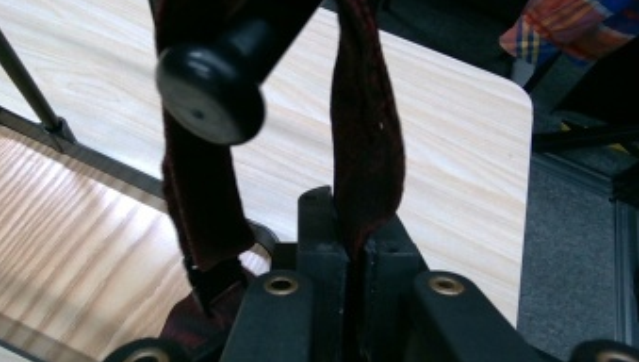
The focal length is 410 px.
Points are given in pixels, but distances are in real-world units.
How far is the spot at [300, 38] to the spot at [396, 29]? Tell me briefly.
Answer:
They're about 113.0 cm apart.
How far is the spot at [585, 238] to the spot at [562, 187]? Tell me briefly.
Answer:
They're about 15.6 cm apart.
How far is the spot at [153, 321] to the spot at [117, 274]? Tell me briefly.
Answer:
They're about 3.2 cm apart.
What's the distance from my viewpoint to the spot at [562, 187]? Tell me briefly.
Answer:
The depth is 117.9 cm.
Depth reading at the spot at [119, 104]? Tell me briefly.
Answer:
The camera is 27.2 cm from the spot at [119, 104].
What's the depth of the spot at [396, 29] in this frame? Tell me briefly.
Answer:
Its depth is about 136.8 cm.
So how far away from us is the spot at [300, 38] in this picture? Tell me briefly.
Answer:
33.8 cm.
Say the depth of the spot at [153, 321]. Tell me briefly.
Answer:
Its depth is about 19.8 cm.
